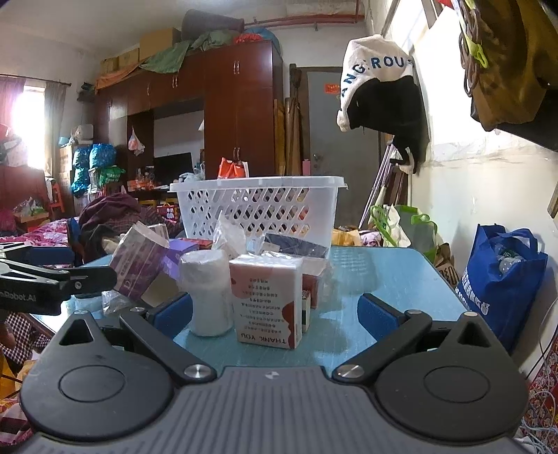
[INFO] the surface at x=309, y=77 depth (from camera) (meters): 2.517
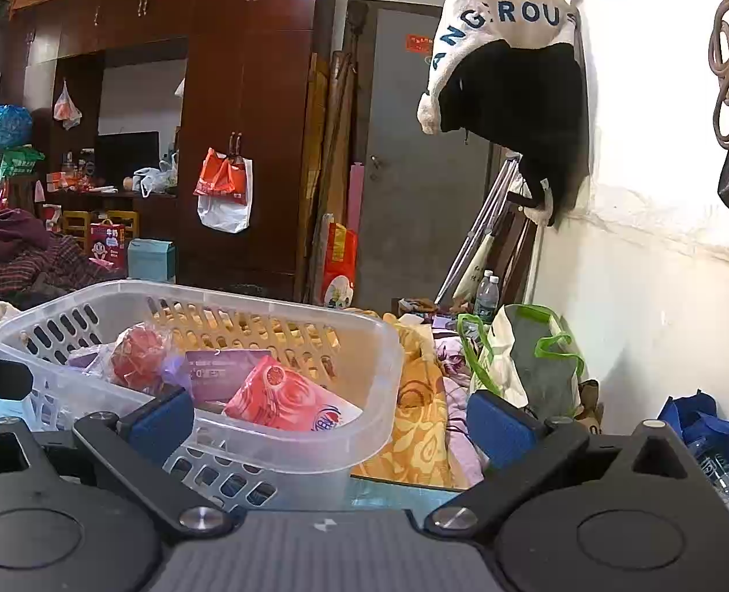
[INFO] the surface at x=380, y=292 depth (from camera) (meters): 2.734
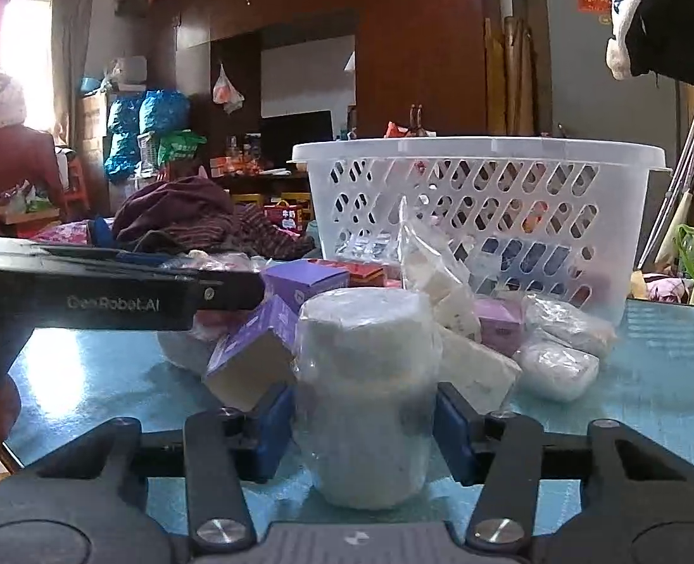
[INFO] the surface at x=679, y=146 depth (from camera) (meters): 2.104
